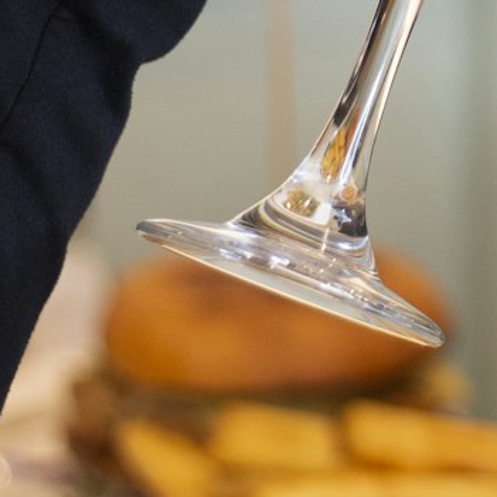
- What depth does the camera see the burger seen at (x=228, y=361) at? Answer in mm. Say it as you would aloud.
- one thousand one hundred eighty-four millimetres
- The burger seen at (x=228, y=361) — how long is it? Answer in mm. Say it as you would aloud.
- one hundred twenty-four millimetres
